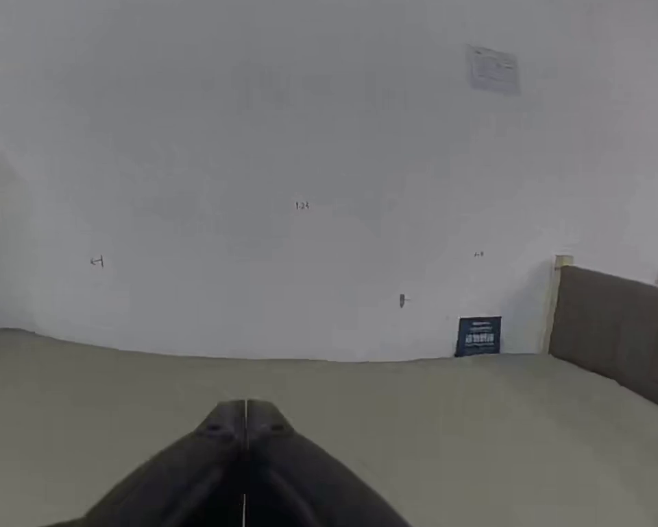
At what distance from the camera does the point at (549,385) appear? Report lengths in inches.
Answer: 39.2 inches.
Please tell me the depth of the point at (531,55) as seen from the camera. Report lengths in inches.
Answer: 48.0 inches.
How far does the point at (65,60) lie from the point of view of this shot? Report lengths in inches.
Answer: 37.6 inches.
